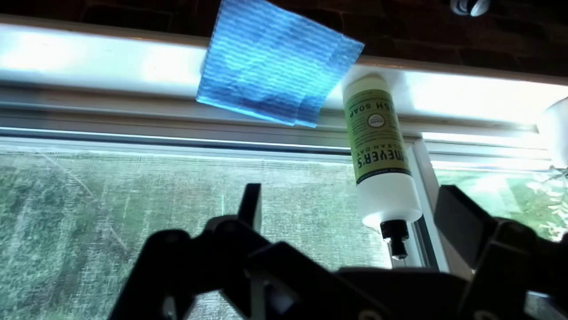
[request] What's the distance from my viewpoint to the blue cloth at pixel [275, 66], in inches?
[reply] 14.8in
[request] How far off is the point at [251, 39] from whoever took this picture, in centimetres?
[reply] 34.6cm
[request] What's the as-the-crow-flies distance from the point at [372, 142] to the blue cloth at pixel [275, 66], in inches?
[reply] 5.5in
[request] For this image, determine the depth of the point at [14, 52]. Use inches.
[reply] 13.8in
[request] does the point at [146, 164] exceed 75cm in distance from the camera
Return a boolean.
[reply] false
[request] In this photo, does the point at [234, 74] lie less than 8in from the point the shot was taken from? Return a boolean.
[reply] false
